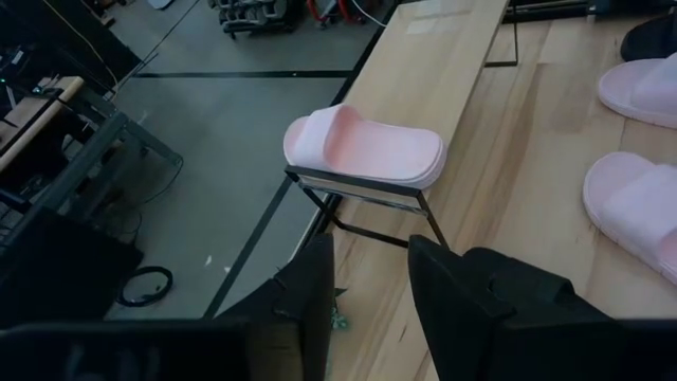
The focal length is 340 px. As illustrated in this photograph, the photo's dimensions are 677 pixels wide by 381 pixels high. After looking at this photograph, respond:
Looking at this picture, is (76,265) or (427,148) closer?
(427,148)

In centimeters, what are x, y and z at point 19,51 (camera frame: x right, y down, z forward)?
(-194.8, -86.1, 206.0)

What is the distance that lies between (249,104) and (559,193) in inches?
98.50

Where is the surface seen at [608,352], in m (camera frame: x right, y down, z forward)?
(0.029, 0.017, 0.037)

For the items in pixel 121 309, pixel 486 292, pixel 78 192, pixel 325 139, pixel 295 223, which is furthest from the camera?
pixel 78 192

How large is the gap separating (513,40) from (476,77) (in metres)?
0.298

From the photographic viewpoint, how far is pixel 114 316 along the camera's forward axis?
2.020m

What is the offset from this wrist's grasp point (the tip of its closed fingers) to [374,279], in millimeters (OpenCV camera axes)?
(43, 115, 421)

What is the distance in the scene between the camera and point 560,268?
0.429 m

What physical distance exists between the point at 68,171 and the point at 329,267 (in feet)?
8.566

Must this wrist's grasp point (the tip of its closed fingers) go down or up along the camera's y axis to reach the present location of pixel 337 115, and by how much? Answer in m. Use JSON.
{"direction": "up", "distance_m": 0.125}

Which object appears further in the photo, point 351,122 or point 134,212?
point 134,212

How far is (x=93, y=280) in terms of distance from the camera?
1975 millimetres

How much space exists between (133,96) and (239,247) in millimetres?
2949

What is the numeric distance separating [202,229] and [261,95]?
1.138 m

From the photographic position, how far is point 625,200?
398 millimetres

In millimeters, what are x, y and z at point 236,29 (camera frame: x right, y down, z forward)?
(-992, -1558, 3231)

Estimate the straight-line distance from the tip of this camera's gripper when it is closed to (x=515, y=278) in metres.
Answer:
0.356

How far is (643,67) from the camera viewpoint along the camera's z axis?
19.69 inches

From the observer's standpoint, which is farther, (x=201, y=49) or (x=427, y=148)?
(x=201, y=49)

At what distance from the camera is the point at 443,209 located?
543mm

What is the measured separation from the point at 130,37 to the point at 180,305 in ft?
15.194

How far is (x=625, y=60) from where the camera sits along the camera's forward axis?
1.744 ft

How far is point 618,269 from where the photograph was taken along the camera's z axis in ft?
1.319

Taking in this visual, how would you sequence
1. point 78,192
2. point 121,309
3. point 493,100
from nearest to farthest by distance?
point 493,100 → point 121,309 → point 78,192

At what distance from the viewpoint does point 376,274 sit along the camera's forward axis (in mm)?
534

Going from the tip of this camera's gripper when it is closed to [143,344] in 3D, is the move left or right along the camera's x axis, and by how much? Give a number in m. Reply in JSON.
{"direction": "left", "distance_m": 0.030}
